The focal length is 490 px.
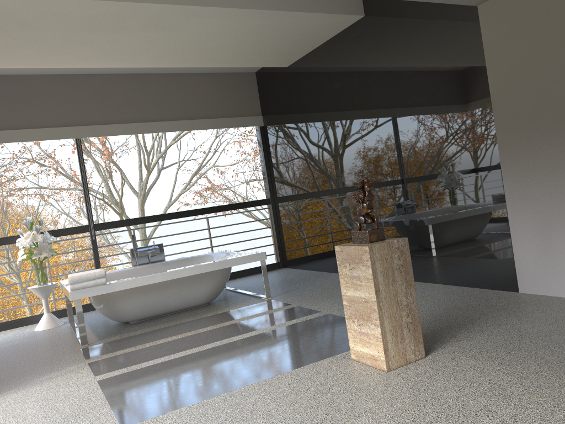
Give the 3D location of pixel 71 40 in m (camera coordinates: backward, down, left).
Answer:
(-4.56, -1.55, 1.97)

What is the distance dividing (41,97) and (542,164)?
5.53m

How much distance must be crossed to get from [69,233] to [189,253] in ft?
8.43

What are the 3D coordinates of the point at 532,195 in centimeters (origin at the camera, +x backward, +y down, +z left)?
(-371, -9, -190)

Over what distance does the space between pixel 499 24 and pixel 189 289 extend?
371cm

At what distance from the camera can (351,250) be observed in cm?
281

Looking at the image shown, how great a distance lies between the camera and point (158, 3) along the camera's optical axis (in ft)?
13.3

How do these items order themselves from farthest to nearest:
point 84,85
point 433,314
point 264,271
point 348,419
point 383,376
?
point 84,85 → point 264,271 → point 433,314 → point 383,376 → point 348,419

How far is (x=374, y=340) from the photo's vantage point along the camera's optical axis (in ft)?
8.96

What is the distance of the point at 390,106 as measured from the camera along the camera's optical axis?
4.93 m

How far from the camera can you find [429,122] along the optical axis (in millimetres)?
4507

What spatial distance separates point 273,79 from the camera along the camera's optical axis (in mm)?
6938

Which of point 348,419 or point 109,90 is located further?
point 109,90

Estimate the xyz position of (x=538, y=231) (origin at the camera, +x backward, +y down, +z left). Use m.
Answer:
(-3.70, 0.19, -1.94)

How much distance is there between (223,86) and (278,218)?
82.7 inches

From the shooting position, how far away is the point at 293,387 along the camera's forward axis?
8.74 ft

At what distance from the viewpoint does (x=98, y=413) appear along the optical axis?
2708 mm

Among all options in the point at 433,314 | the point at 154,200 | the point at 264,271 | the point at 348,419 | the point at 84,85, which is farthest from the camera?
the point at 154,200

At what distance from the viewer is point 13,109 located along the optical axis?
586 cm

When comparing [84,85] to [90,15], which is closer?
[90,15]

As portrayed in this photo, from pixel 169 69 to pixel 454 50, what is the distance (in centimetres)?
391

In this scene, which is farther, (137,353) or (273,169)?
(273,169)

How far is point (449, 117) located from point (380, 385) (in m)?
2.65
